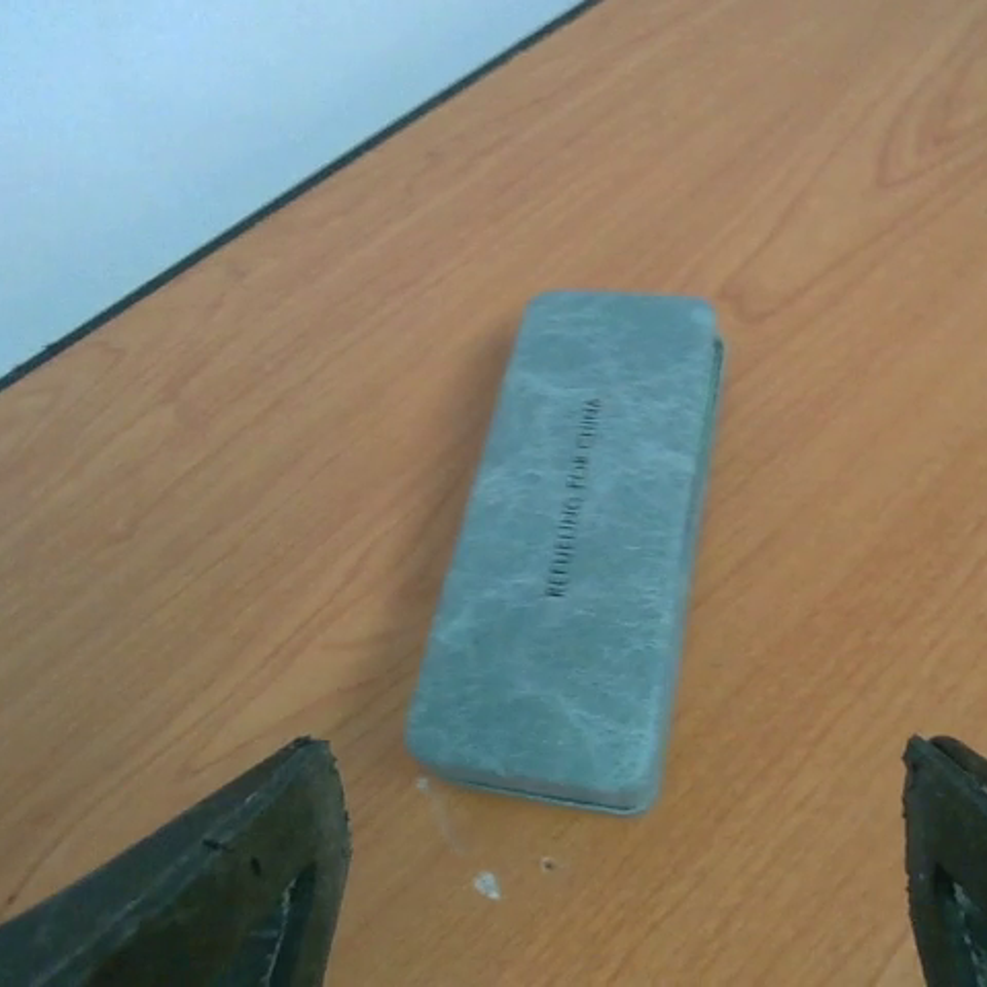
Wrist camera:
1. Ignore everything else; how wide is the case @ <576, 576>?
66 mm.
